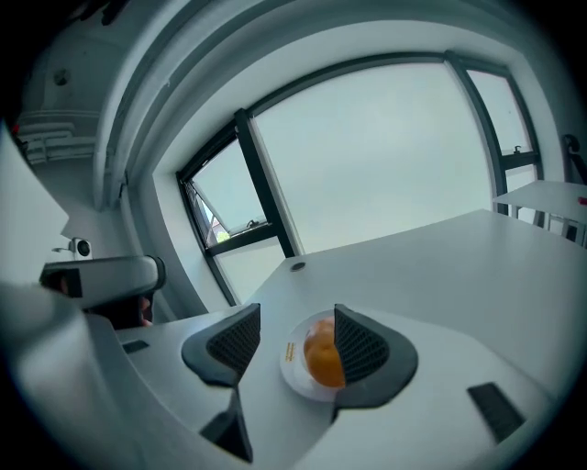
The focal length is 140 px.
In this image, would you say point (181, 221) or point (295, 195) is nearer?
point (295, 195)

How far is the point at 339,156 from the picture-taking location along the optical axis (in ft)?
2.412

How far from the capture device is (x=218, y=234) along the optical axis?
1.399 meters

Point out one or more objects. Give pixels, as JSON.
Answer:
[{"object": "small round white plate", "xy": [291, 370]}, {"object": "round orange food", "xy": [321, 361]}]

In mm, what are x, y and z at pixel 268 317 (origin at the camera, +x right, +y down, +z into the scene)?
(-61, 188, 287)

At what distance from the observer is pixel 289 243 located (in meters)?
0.927

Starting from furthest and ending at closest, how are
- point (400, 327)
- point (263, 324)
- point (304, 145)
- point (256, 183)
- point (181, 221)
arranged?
point (181, 221)
point (256, 183)
point (304, 145)
point (263, 324)
point (400, 327)

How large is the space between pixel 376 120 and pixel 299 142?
19.06 inches

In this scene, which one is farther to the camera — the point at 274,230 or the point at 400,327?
the point at 274,230

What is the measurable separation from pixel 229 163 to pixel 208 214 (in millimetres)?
625

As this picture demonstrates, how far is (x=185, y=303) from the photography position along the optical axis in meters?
1.300

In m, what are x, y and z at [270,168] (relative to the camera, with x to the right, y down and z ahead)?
(-0.165, -0.442, 0.867)

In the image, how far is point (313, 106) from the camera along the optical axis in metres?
0.674

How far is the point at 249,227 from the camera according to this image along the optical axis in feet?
4.056

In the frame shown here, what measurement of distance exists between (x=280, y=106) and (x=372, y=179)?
2.506ft

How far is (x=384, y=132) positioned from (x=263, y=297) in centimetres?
100.4

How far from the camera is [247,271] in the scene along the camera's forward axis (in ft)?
3.999

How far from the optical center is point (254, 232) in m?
1.002
